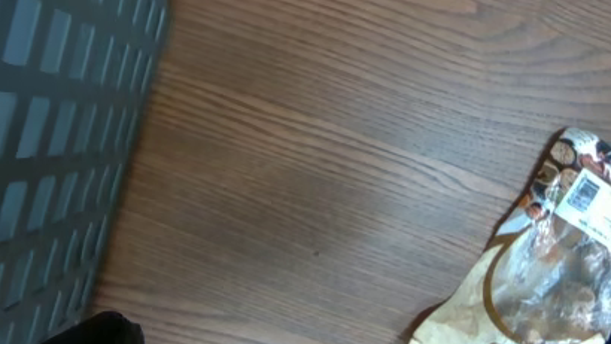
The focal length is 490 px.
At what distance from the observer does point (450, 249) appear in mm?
365

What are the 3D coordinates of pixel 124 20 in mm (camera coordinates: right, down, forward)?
(-100, -85, 286)

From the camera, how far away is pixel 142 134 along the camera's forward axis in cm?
38.3

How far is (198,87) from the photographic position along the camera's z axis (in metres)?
0.377

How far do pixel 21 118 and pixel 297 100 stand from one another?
194mm

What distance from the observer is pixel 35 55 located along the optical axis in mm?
210

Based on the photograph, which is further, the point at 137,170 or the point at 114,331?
the point at 137,170

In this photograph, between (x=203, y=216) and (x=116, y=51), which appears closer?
(x=116, y=51)

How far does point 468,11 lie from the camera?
35.4cm

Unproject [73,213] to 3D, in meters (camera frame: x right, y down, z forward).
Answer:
(-0.134, 0.024, 0.302)

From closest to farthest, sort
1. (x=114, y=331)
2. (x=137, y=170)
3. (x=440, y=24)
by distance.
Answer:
(x=114, y=331) < (x=440, y=24) < (x=137, y=170)

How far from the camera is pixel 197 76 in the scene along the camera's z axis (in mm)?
377

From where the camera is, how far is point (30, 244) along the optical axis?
256 mm

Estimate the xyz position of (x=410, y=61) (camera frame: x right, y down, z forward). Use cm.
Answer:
(8.0, -8.4, 36.1)

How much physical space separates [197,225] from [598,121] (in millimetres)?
320

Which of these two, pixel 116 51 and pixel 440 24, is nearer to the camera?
pixel 116 51

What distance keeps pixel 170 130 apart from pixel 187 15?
87mm

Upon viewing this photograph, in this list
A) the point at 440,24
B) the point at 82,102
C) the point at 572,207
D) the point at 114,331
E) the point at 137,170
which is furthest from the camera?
the point at 137,170

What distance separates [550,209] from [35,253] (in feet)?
1.063

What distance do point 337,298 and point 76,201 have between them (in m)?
0.193

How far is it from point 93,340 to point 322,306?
0.303m

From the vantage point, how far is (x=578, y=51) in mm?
348

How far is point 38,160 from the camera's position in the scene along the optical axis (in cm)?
23.9
